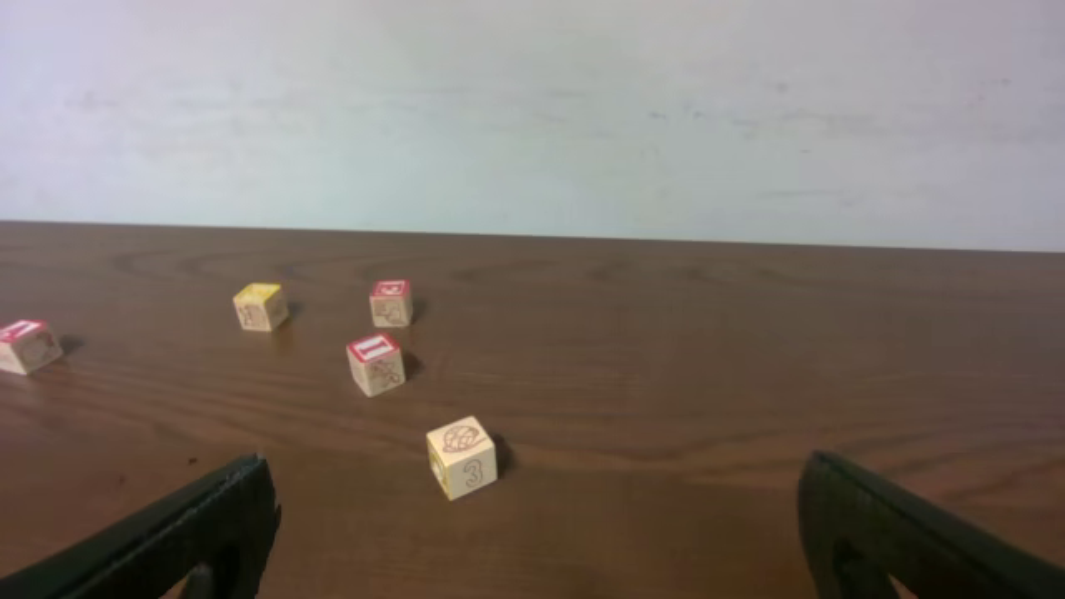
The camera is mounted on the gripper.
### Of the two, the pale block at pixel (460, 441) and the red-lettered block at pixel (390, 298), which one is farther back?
The red-lettered block is more distant.

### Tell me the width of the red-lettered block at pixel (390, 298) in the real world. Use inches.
Just about 1.4 in.

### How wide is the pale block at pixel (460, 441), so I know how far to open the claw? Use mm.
Around 37 mm, I'd say.

